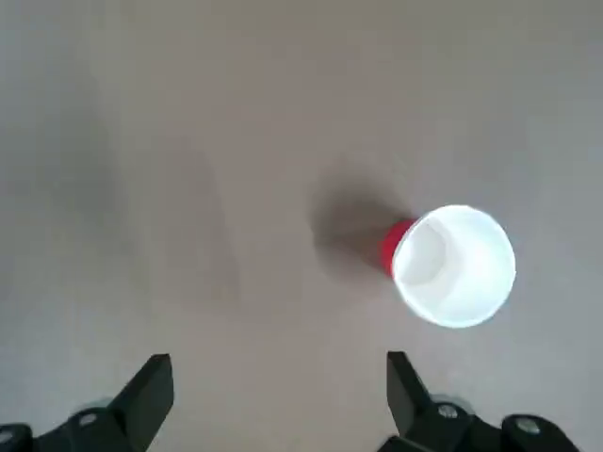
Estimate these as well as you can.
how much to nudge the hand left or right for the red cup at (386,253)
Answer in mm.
right by 72 millimetres

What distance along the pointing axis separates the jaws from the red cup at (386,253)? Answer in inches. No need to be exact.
around 5 inches

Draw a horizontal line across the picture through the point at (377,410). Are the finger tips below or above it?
above

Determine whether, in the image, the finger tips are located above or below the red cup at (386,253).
below

